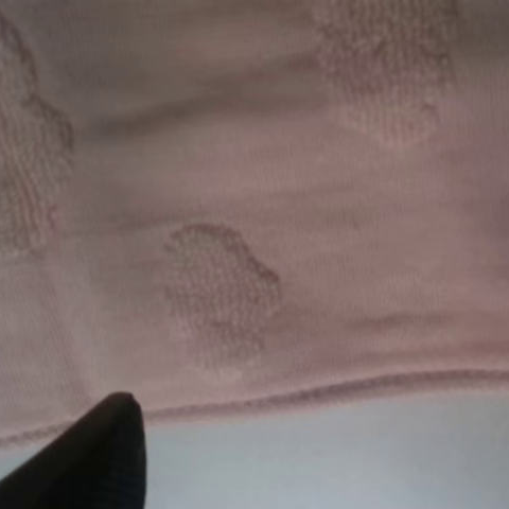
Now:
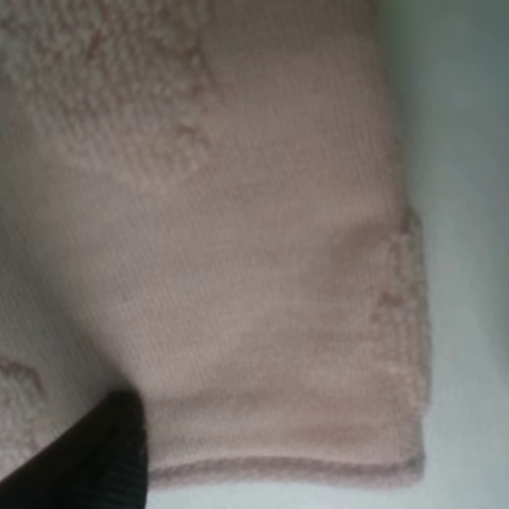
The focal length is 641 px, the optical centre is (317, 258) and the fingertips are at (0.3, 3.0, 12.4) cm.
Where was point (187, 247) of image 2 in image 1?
[406, 194]
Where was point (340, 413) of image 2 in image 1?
out of view
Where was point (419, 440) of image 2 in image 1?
out of view
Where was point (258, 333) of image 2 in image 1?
[445, 266]
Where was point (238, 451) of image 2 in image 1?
[416, 364]
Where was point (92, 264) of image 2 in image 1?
[339, 199]
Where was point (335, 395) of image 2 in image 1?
[505, 314]
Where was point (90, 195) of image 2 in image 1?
[351, 148]
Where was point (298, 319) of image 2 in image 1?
[481, 254]
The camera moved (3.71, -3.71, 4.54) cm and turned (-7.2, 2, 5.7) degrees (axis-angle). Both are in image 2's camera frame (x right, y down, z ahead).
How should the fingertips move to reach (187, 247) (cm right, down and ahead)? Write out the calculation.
Same point in image 1: (406, 194)
Lens distortion: small
Corrected for the turn = (406, 194) rotated by (7.2, -2, -5.7) degrees = (374, 104)
Shift in x = 374 - 187 = 187 px
Pixels from centre = 374 - 317 = 57 px
Depth = (focal length * move right - pixels from centre * move ahead) / shift = (641 * 3.71 - 57 * 4.54) / 187 = (2378.11 - 258.78) / 187 = 2119.33 / 187 = 11.3 cm
Right of the camera = (x - centre x) * depth / focal length = (187 - 317) * 11.3 / 641 = -2.3 cm
Down from the camera = (y - centre y) * depth / focal length = (247 - 258) * 11.3 / 641 = -0.2 cm
Offset = (right, down, depth) - fingertips = (-2.3, -0.2, 11.3) - (0.3, 3.0, 12.4) = (-2.6, -3.2, -1.1) cm
Would the fingertips close on that exact spot? no
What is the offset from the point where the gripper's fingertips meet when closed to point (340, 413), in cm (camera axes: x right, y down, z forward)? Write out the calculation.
Same point in image 1: out of view, so can't triangulate
Depth: about 12.7 cm
Right of the camera = (x - centre x) * depth / focal length = (340 - 317) * 12.7 / 641 = 0.5 cm
Down from the camera = (y - centre y) * depth / focal length = (413 - 258) * 12.7 / 641 = 3.1 cm
Offset = (right, down, depth) - fingertips = (0.5, 3.1, 12.7) - (0.3, 3.0, 12.4) = (0.2, 0.1, 0.3) cm
Would the fingertips close on that exact spot? yes
